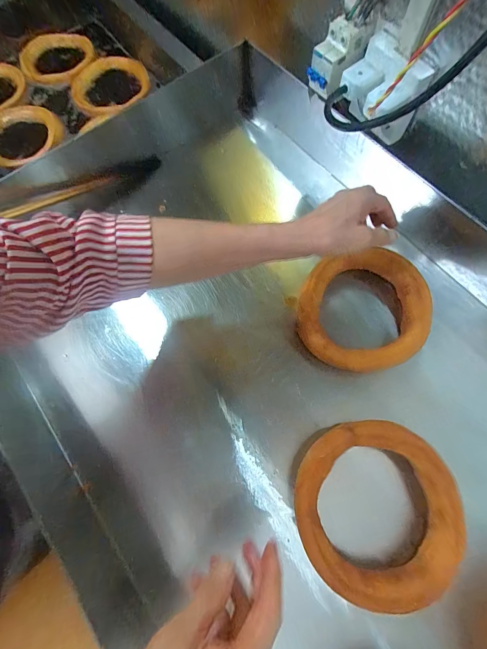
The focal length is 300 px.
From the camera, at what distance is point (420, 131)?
0.404 m

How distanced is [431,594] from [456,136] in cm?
52.1

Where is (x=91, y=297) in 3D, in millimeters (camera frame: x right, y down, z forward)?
(-148, -26, 297)

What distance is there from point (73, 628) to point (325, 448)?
0.466m

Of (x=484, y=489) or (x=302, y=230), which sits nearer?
(x=302, y=230)

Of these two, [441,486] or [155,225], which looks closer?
[155,225]

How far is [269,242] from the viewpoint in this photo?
0.306 meters

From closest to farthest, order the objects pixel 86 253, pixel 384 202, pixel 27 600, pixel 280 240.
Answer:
pixel 86 253
pixel 280 240
pixel 384 202
pixel 27 600

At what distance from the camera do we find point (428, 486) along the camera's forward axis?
33.3 centimetres

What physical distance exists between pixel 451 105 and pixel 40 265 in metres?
0.480

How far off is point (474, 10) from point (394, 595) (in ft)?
1.979

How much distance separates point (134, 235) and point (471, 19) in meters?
0.412

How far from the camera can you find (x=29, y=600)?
0.433 meters

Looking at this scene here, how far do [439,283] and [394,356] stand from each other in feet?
0.522

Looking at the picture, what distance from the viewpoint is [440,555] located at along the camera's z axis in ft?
0.990

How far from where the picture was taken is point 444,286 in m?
0.451

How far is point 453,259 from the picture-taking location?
451 mm

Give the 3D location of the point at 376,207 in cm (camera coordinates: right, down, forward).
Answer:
(15.2, -13.3, 34.0)

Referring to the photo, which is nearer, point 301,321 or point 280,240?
point 280,240

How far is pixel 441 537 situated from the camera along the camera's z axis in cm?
31.1

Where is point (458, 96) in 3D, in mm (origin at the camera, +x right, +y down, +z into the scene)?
(252, -268, 353)

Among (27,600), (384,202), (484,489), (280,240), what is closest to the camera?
(280,240)

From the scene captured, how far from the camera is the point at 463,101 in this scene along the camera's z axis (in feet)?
1.154
